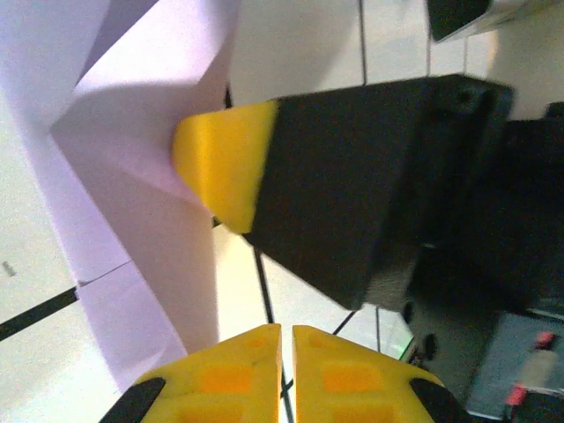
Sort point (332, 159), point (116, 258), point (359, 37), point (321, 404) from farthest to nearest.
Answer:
point (359, 37), point (116, 258), point (332, 159), point (321, 404)

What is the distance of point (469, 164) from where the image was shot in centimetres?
8.3

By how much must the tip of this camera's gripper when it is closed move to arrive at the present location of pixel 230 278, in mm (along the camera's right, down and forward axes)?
(-21, -9, 41)

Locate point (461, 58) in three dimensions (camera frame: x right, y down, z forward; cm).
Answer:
(16.6, -14.2, 31.7)

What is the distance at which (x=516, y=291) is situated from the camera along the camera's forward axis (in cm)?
6.5

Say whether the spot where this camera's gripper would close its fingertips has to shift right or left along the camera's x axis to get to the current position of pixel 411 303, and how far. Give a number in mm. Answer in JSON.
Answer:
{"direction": "right", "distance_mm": 34}

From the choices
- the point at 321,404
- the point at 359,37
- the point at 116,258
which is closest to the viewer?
the point at 321,404

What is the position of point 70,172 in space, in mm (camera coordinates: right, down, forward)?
(-53, -10, 86)

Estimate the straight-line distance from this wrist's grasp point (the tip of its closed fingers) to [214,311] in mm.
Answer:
45

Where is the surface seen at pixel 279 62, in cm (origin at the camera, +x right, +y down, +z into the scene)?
(0.0, -6.0, 13.7)

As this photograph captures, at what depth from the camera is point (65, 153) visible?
0.09m

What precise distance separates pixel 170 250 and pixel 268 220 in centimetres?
4.4

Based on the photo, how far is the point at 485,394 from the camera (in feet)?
0.23

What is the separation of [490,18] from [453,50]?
0.23 metres

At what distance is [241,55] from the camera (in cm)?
12.2

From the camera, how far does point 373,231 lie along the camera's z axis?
0.08 metres

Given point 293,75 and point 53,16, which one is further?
point 293,75

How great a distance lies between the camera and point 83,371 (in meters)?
0.10

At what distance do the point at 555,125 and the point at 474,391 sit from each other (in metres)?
0.06

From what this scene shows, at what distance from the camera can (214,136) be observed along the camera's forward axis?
0.09m

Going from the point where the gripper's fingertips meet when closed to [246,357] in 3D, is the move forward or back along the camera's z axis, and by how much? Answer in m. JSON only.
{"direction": "back", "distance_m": 0.022}

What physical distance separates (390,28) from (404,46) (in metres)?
0.02

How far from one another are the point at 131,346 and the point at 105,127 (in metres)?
0.07

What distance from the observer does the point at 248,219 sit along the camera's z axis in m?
0.09

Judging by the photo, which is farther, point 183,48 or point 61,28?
point 183,48

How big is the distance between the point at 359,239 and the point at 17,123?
0.267 feet
